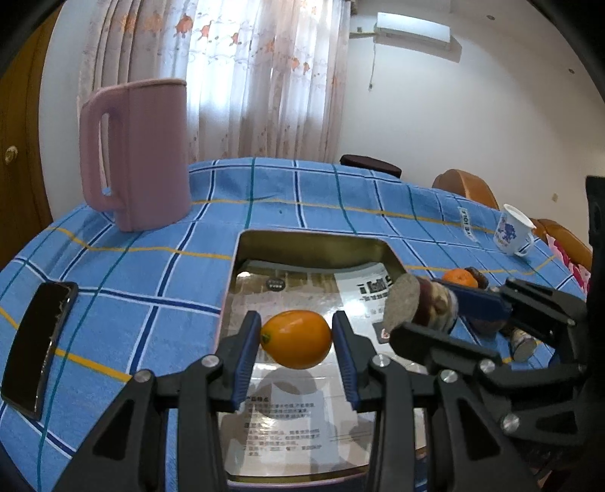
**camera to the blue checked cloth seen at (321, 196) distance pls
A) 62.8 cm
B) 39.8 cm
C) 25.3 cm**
B

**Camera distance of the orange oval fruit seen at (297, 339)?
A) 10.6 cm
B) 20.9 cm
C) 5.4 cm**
A

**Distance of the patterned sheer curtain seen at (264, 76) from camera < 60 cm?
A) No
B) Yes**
A

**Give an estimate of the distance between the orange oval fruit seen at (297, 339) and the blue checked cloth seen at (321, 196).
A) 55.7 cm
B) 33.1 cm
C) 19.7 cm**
B

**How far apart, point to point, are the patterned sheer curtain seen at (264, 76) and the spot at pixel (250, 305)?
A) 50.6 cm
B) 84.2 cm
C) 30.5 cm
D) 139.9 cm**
D

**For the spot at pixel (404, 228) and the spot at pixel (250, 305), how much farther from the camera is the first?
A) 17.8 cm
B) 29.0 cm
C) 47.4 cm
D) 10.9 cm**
A

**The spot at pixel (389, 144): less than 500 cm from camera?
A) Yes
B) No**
A

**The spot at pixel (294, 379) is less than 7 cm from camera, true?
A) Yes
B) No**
B

